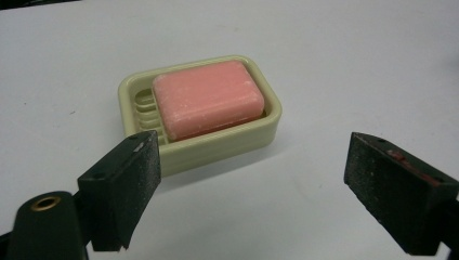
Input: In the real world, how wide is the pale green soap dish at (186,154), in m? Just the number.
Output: 0.119
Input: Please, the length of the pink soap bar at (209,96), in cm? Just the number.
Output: 7.4
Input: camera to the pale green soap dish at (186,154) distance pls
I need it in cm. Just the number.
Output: 17.1
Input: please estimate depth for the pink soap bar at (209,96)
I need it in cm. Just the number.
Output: 17.2
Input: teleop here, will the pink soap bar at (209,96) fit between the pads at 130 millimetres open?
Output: yes
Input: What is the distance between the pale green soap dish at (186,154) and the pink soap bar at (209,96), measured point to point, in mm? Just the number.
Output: 45
